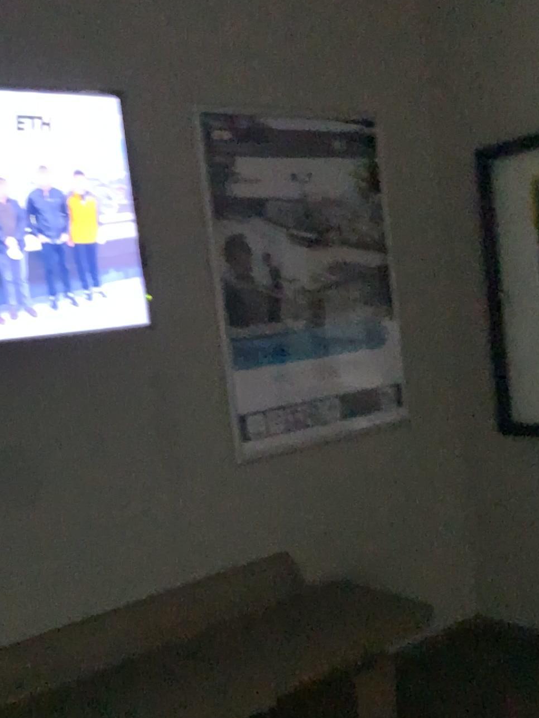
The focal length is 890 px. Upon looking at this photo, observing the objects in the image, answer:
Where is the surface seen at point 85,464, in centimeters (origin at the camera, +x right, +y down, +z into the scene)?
(-57, 33, 277)

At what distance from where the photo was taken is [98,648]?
270 cm

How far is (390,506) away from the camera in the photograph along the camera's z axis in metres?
3.57

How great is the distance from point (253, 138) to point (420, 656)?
6.97 ft

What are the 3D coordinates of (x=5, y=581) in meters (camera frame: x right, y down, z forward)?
(-0.77, 0.65, 2.60)

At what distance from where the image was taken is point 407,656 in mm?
3545

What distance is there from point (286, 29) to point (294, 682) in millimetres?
2257

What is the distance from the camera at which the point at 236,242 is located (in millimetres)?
3132

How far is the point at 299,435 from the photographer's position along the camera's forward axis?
10.7 feet

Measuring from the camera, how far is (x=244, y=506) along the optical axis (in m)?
3.12

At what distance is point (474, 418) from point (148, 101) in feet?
5.95

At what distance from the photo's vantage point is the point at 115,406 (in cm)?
283

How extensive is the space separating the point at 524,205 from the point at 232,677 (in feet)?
6.69

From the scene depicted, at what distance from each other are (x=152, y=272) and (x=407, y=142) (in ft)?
4.32

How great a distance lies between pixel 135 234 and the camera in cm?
285

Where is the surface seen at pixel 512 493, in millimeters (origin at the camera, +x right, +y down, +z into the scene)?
(989, 549, 3592)

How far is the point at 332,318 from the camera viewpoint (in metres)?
3.39

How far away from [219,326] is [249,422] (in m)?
0.36
